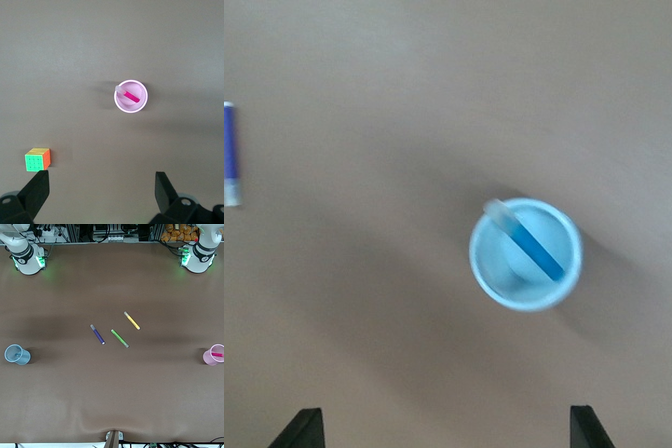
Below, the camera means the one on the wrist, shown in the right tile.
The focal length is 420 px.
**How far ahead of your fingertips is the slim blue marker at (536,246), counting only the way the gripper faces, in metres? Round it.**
0.22 m

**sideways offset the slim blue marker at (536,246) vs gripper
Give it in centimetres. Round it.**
Right by 7 cm

